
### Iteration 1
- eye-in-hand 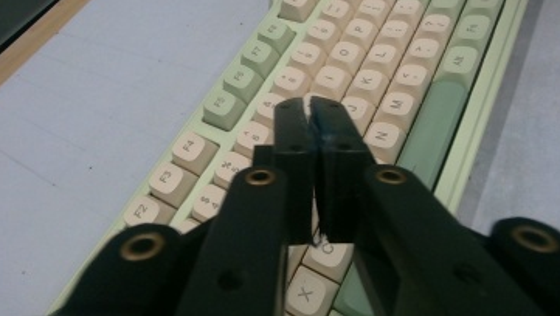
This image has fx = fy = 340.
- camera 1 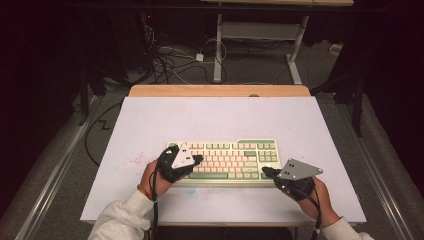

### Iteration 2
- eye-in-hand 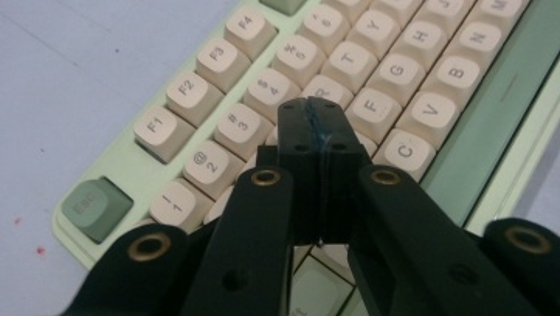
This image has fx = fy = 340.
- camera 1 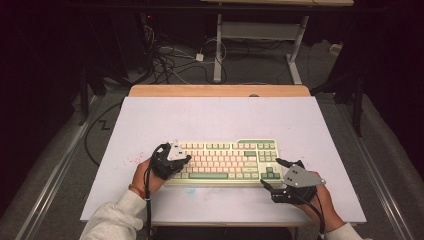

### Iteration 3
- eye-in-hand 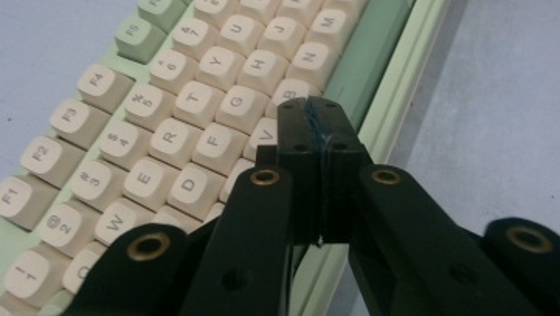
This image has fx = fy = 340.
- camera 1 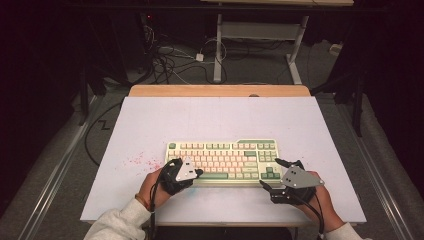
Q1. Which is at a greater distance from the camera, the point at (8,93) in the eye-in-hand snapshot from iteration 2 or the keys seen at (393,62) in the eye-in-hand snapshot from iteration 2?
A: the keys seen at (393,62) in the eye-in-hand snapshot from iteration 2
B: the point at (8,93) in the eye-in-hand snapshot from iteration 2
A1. B

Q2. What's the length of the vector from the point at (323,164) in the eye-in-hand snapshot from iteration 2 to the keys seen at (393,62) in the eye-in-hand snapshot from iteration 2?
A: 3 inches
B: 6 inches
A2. A

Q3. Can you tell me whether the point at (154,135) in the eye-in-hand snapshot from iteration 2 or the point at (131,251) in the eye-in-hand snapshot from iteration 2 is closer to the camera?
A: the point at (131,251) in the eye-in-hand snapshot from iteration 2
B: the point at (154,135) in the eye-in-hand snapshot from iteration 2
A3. A

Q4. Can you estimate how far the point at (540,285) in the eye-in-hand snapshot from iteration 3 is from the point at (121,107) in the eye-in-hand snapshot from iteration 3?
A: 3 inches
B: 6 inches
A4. B

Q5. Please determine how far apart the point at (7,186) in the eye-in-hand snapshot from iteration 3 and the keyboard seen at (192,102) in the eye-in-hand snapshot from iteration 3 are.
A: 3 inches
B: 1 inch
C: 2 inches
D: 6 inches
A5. A

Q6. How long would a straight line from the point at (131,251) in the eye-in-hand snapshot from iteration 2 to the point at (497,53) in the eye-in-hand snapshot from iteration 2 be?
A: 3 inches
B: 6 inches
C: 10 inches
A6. B

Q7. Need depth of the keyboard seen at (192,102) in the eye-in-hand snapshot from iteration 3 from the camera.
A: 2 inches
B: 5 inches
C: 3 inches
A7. B

